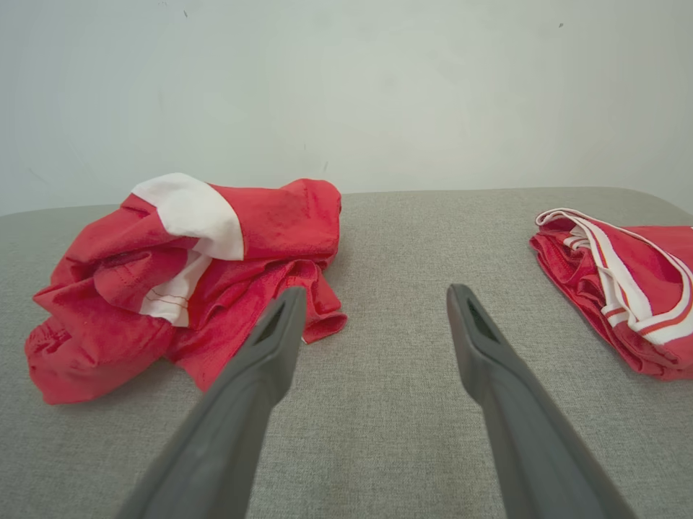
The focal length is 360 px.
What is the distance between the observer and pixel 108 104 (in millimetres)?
665

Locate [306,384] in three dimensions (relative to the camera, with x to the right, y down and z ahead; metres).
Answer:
(-0.024, 0.075, 0.209)

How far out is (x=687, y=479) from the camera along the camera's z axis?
0.450 ft

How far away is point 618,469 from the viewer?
0.147 m

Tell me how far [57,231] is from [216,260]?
344mm

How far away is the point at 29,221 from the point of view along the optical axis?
0.506 metres

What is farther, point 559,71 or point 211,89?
point 211,89

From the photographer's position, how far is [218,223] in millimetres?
205

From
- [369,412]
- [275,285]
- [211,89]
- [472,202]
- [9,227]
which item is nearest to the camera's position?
[369,412]

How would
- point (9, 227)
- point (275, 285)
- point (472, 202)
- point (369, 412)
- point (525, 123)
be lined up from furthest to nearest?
point (525, 123)
point (9, 227)
point (472, 202)
point (275, 285)
point (369, 412)

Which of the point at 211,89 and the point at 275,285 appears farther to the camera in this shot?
the point at 211,89

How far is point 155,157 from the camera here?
0.696 meters

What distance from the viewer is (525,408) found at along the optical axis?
6.3cm

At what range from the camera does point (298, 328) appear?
0.100 m

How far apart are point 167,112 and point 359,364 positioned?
24.61 inches

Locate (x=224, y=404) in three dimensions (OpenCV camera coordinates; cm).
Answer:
(-2.4, 2.9, 7.1)

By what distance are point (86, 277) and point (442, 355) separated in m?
0.212

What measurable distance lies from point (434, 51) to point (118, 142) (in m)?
0.575

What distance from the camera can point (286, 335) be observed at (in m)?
0.092

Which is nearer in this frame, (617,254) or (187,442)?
(187,442)

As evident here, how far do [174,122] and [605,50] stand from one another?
28.03 inches

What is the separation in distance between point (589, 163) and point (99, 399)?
721mm

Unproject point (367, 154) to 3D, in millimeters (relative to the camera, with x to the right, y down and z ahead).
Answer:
(37, -185, 633)
